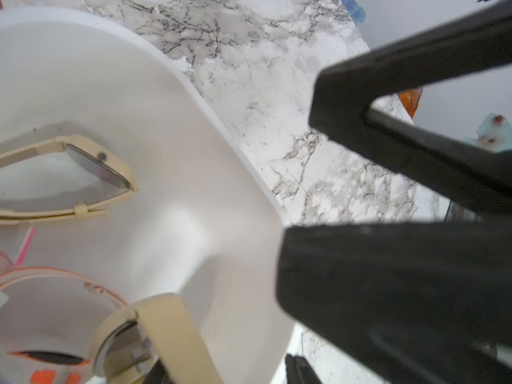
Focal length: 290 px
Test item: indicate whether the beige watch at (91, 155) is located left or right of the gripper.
left
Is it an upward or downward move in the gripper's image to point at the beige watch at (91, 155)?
up
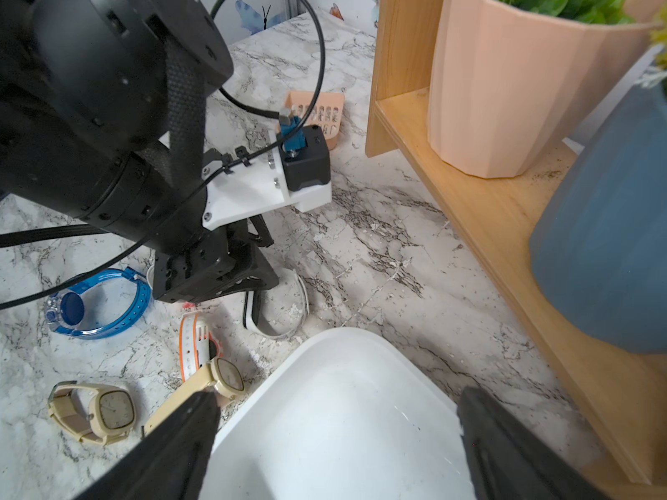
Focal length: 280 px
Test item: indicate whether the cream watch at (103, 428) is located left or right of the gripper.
left
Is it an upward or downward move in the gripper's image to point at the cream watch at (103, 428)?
down
